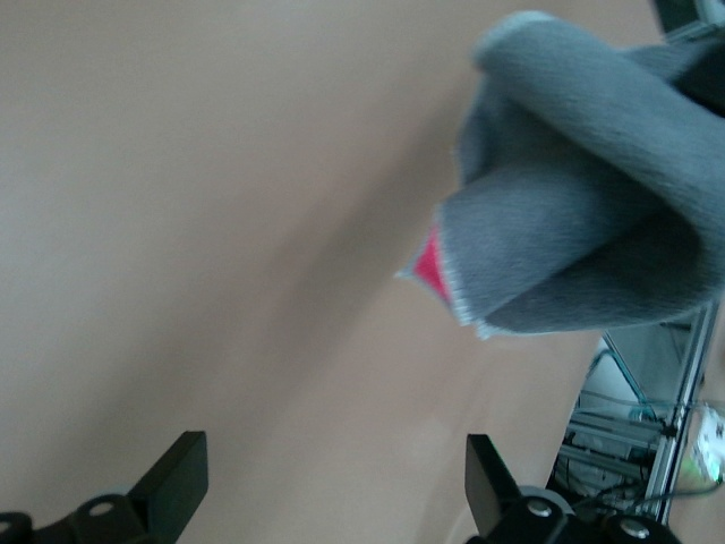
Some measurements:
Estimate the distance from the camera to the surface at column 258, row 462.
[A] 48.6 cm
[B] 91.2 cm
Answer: A
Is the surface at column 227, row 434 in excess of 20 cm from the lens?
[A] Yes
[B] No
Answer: A
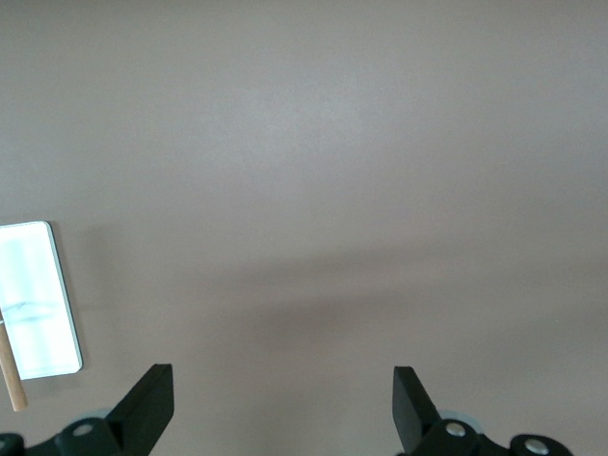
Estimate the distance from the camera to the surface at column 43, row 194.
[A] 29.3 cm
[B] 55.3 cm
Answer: B
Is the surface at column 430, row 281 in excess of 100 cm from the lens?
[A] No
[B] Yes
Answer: A
